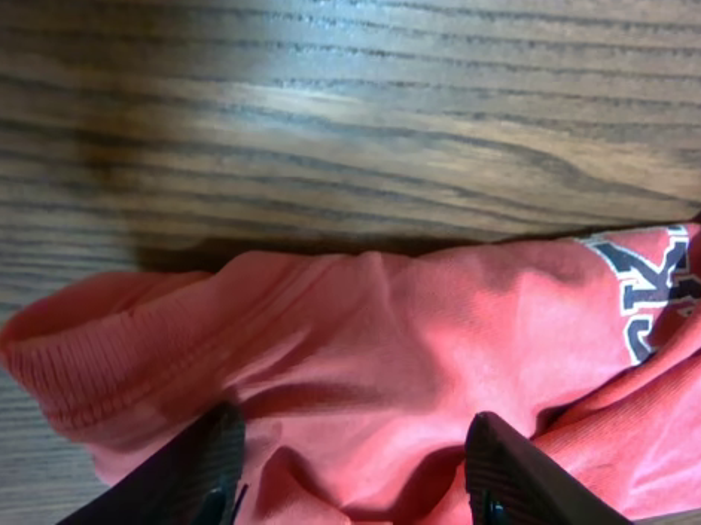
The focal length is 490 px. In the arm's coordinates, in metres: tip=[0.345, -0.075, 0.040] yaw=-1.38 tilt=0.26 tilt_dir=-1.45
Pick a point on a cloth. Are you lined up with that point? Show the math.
Cloth: at (401, 317)
Going straight down, the gripper lands at: (338, 384)
Error right in the image ~ 0.017 m
Error up in the image ~ 0.011 m
Image right, in the arm's axes = (cos(yaw), sin(yaw)) = (cos(-1.38), sin(-1.38)) = (0.190, -0.982)
Image up, in the arm's axes = (-sin(yaw), cos(yaw)) = (0.982, 0.190)
Move = error right * image right + error up * image up = 0.017 * (0.190, -0.982) + 0.011 * (0.982, 0.190) = (0.014, -0.015) m
Goal = tip + move = (0.345, -0.075) + (0.014, -0.015) = (0.359, -0.090) m
Length of the move = sqrt(0.014**2 + (-0.015)**2) = 0.021 m
Lined up (within 0.02 m)? 0.021 >= 0.02, so no
